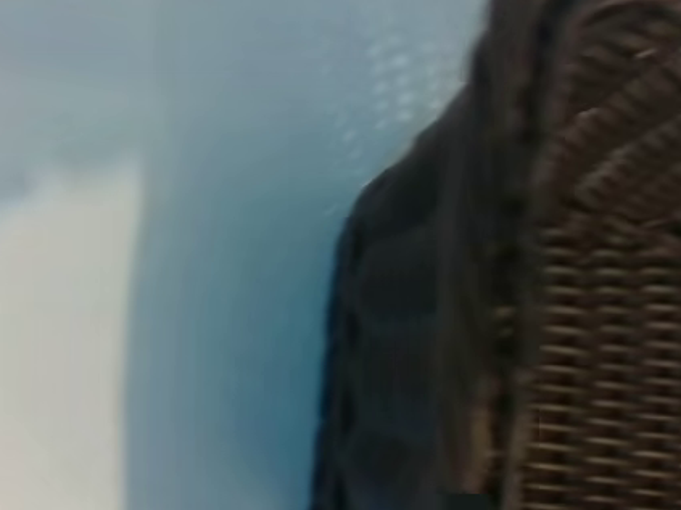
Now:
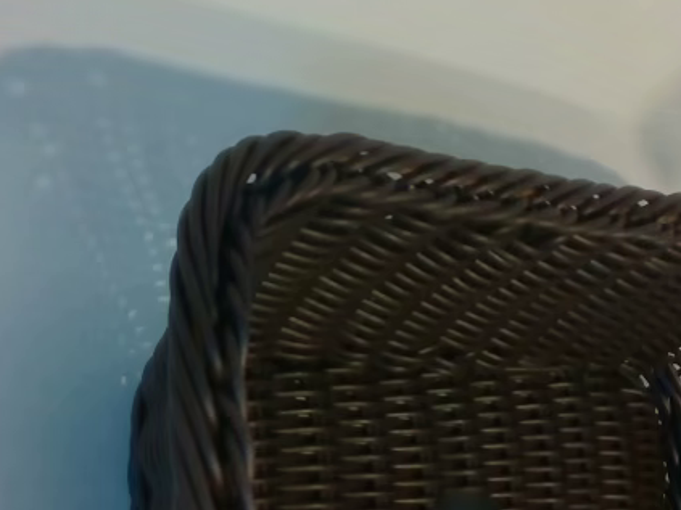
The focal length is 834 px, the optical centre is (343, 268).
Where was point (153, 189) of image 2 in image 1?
out of view
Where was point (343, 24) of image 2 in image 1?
out of view
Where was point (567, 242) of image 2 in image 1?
out of view
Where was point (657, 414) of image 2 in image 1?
out of view
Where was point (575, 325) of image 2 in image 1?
out of view
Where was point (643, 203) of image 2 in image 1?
out of view
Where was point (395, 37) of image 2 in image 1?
out of view
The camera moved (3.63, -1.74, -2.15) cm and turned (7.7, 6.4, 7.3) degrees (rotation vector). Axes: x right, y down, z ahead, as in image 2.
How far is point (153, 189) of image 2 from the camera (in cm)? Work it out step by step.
In image 1: out of view, so can't triangulate
Depth by eye ≈ 25.9 cm
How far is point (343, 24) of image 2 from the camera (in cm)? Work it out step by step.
In image 1: out of view, so can't triangulate
Depth by eye ≈ 31.7 cm
